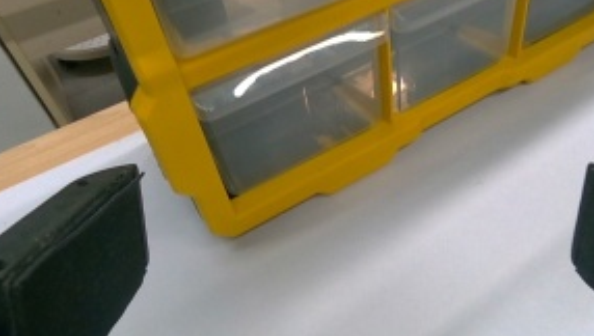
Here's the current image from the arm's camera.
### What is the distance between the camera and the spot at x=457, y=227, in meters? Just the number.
0.261

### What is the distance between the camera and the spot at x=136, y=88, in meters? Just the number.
0.211

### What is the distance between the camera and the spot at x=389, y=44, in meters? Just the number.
0.260

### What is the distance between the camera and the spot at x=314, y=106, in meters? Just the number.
0.267

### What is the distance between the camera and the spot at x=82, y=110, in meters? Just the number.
1.611

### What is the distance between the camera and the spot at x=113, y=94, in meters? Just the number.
1.657

